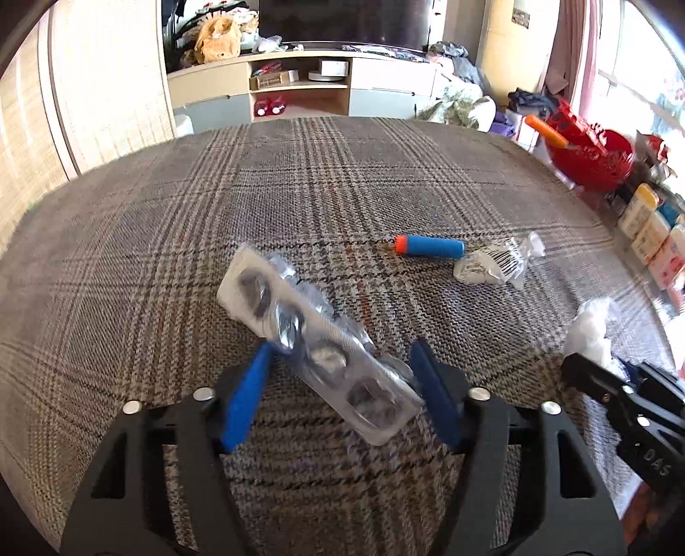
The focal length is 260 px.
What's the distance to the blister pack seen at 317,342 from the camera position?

10.1 cm

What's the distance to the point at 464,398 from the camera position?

7.0 cm

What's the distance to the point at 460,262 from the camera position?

15.6 cm

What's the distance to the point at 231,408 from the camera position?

6.7 cm

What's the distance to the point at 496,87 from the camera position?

114.4 cm

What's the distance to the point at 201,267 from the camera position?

15.0 cm

